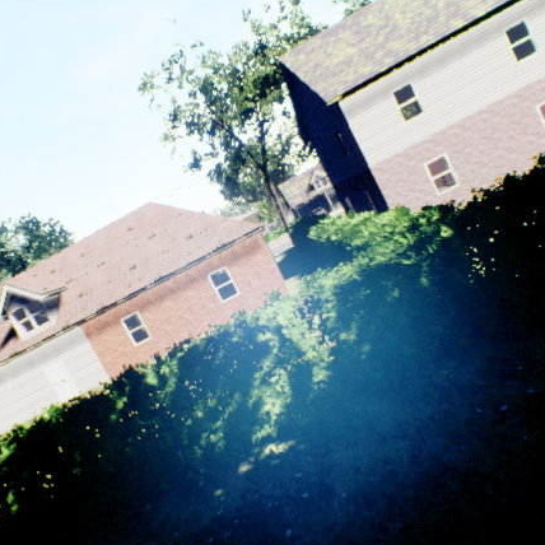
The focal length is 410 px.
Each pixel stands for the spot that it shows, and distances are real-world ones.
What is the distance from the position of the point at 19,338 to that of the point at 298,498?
798 inches

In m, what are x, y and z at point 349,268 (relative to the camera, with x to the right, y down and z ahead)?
(1.22, -0.07, 6.92)

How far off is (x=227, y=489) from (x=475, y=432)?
3.75 metres

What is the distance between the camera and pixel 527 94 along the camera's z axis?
62.7 ft

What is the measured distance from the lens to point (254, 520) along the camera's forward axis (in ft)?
18.0

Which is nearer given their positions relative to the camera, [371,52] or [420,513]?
[420,513]

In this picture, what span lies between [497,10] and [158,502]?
21.7 m

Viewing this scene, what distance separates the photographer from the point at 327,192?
65849mm

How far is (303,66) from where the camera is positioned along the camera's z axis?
70.8ft

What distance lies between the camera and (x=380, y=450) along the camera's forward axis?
5.90m

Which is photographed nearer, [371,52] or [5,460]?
[5,460]

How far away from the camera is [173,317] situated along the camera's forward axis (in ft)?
65.1

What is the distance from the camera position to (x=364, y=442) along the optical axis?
6.21 m

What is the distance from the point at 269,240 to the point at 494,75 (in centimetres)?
3861

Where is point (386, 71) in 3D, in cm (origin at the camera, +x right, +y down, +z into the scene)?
(473, -858, 1838)

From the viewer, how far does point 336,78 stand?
1959cm

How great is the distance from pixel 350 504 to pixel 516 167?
61.5 ft

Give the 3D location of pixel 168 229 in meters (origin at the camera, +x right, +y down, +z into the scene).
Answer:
(-5.72, -2.30, 21.62)

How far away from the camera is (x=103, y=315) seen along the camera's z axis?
64.8 ft

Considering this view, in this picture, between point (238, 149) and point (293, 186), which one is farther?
point (293, 186)

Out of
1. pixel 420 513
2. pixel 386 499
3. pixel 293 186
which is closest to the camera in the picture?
pixel 420 513

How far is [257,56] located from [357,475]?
3609 cm

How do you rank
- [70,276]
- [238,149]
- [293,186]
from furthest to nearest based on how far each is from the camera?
1. [293,186]
2. [238,149]
3. [70,276]
